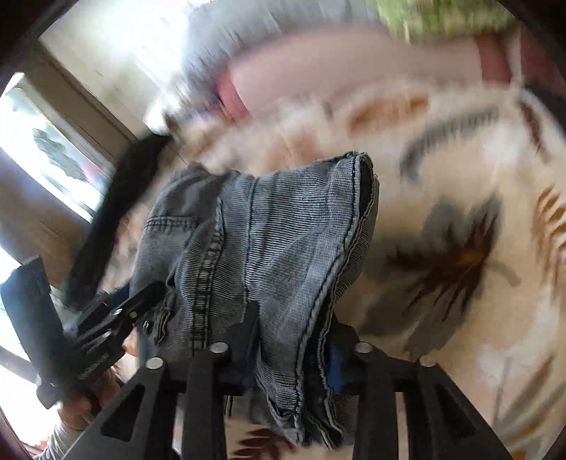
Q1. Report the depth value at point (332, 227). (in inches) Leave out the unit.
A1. 4.2

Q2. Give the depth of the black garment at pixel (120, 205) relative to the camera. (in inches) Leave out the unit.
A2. 21.1

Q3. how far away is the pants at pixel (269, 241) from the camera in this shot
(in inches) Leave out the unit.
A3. 5.2

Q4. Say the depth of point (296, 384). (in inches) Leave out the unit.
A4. 3.6

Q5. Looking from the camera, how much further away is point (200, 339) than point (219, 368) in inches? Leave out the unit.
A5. 2.8

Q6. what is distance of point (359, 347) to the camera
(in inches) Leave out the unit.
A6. 2.9

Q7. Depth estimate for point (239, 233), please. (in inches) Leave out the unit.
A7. 5.9

